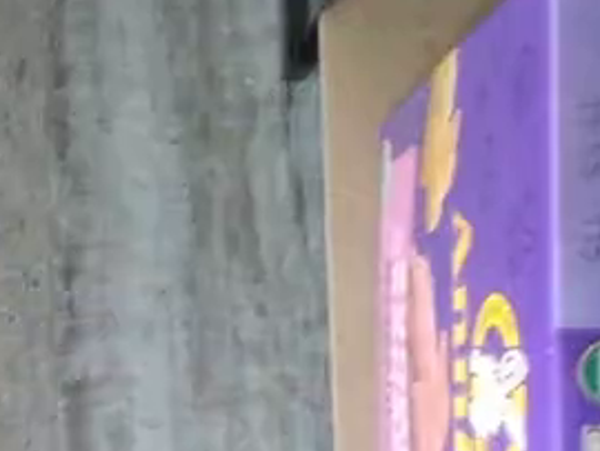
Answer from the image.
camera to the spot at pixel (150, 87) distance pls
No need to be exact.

about 48 cm

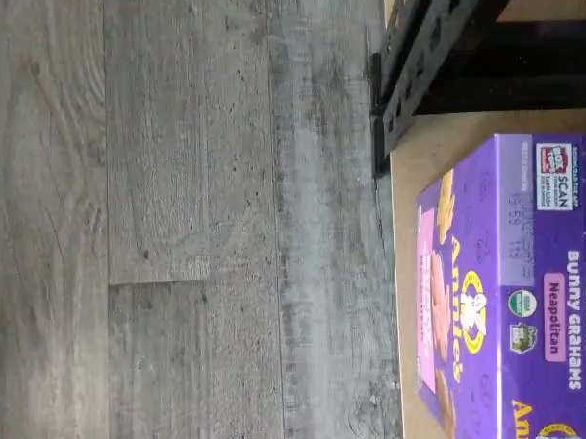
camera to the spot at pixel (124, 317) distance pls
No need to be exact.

about 49 cm

